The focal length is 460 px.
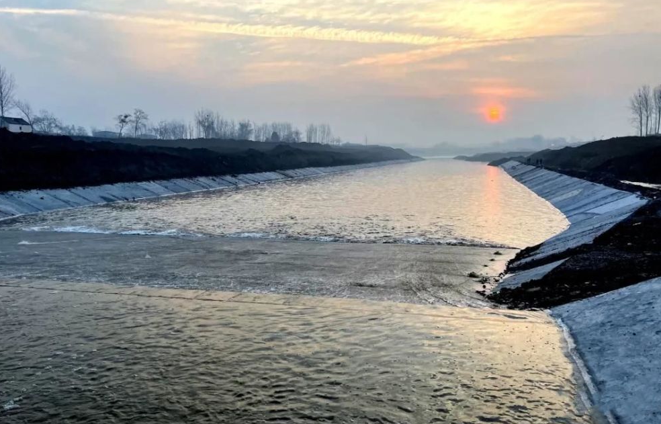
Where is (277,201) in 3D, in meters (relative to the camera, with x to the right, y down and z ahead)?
(-4.89, -0.93, 43.02)

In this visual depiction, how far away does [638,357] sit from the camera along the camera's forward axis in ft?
27.3

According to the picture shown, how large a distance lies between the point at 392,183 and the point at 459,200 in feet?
83.3

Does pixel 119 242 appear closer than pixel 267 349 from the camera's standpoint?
No

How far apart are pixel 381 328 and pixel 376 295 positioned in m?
2.94

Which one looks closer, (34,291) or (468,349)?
(468,349)

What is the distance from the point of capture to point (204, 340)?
34.0ft

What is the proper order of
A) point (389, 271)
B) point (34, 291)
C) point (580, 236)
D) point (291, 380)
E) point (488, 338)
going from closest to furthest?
point (291, 380) → point (488, 338) → point (34, 291) → point (389, 271) → point (580, 236)

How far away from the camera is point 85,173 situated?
47.9 m

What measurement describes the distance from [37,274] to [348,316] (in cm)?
1187

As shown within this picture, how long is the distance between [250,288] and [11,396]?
753cm

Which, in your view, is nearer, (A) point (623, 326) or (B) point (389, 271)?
(A) point (623, 326)

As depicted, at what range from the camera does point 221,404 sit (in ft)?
25.2

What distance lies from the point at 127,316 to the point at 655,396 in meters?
11.3

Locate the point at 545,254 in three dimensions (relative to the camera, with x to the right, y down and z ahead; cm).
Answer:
(843, 166, 1812)

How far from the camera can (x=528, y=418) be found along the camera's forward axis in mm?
7191

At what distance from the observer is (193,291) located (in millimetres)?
14462

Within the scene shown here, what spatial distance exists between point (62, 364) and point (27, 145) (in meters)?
49.0

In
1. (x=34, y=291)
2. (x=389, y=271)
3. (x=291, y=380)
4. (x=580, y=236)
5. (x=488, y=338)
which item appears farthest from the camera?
(x=580, y=236)

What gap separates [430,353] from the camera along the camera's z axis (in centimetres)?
964

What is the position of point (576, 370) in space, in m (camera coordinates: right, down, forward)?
(4.71, 3.04, 8.88)

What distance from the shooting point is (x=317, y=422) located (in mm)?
7151

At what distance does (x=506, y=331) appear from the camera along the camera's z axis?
10.8 meters
